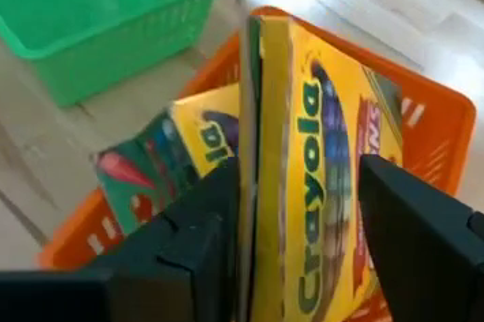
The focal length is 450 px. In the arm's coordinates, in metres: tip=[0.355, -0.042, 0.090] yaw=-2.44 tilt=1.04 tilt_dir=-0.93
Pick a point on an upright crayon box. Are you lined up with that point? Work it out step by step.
Upright crayon box: pixel (311, 176)
Going straight down, the gripper lands at: (311, 182)
Gap right in the picture ≈ -0.003 m
Gap up in the picture ≈ -0.007 m
Picture right, in the arm's axes = (cos(yaw), sin(yaw)) = (cos(-2.44), sin(-2.44)) = (-0.764, -0.645)
Picture up, in the arm's axes = (-sin(yaw), cos(yaw)) = (0.645, -0.764)
Move = gap right · picture right + gap up · picture up = -0.003 · (-0.764, -0.645) + (-0.007) · (0.645, -0.764) = (-0.002, 0.007) m
Goal = tip + move = (0.355, -0.042) + (-0.002, 0.007) = (0.353, -0.035) m
Distance to move = √((-0.002)² + 0.007²) = 0.007 m
Lined up (within 0.02 m)? 0.007 < 0.02, so yes
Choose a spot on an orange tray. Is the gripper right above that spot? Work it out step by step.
Orange tray: pixel (434, 115)
Going straight down, the gripper lands at: (311, 182)
Gap right in the picture ≈ 0.069 m
Gap up in the picture ≈ 0.070 m
Picture right, in the arm's axes = (cos(yaw), sin(yaw)) = (cos(-2.44), sin(-2.44)) = (-0.764, -0.645)
Picture up, in the arm's axes = (-sin(yaw), cos(yaw)) = (0.645, -0.764)
Move = gap right · picture right + gap up · picture up = 0.069 · (-0.764, -0.645) + 0.070 · (0.645, -0.764) = (-0.008, -0.098) m
Goal = tip + move = (0.355, -0.042) + (-0.008, -0.098) = (0.347, -0.140) m
Distance to move = √((-0.008)² + (-0.098)²) = 0.098 m
Lined up (within 0.02 m)? 0.098 ≥ 0.02, so no
